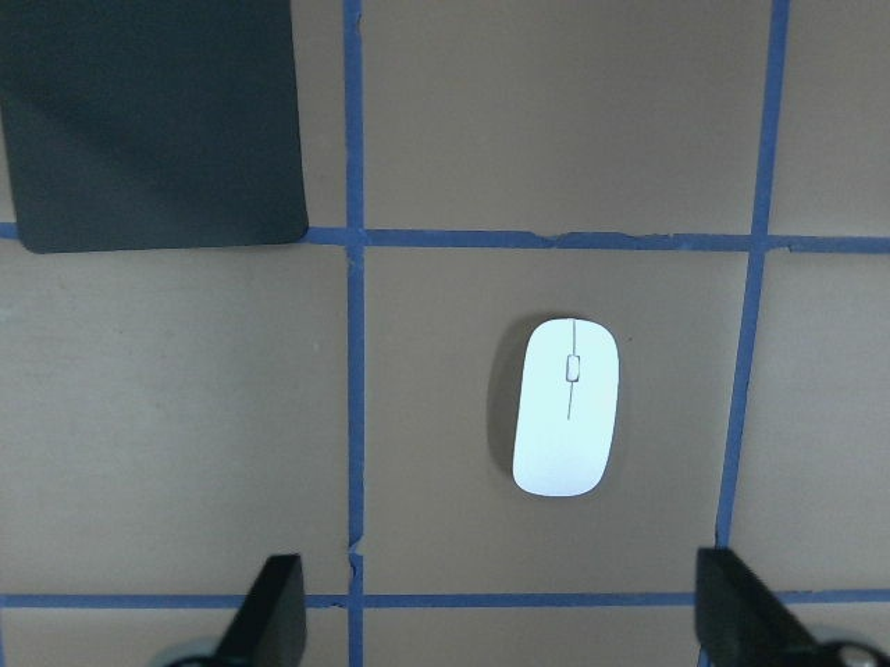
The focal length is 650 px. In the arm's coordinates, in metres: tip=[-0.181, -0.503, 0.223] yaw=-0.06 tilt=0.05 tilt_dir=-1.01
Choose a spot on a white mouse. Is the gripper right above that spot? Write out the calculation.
White mouse: at (570, 371)
Spot straight below the gripper: (455, 367)
Gap right in the picture ≈ 0.067 m
Gap up in the picture ≈ 0.000 m
Picture right, in the arm's axes = (cos(yaw), sin(yaw)) = (cos(-0.06), sin(-0.06)) = (0.998, -0.060)
Picture up, in the arm's axes = (-sin(yaw), cos(yaw)) = (0.060, 0.998)
Move = gap right × picture right + gap up × picture up = 0.067 × (0.998, -0.060) + 0.000 × (0.060, 0.998) = (0.067, -0.004) m
Goal = tip + move = (-0.181, -0.503) + (0.067, -0.004) = (-0.114, -0.507) m
Length of the move = √(0.067² + (-0.004)²) = 0.067 m
Lined up (within 0.02 m)? 0.067 ≥ 0.02, so no
